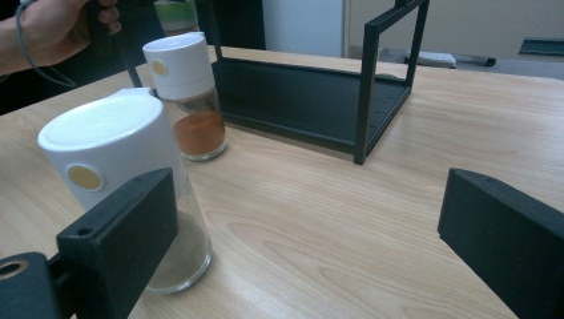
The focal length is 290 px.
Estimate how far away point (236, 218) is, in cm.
27.8
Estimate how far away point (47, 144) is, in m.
0.139
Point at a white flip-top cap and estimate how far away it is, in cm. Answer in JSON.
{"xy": [177, 57], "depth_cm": 28.4}
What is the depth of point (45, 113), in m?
0.569
